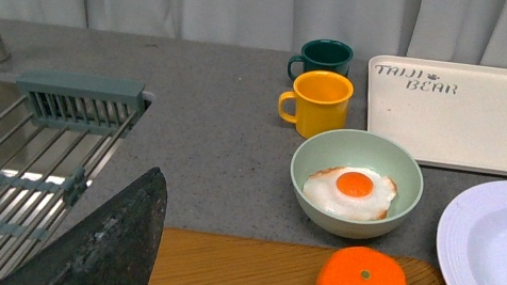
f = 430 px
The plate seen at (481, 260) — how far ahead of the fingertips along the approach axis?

about 19.7 cm

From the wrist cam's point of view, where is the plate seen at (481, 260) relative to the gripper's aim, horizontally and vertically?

16.4 cm right, 26.3 cm down

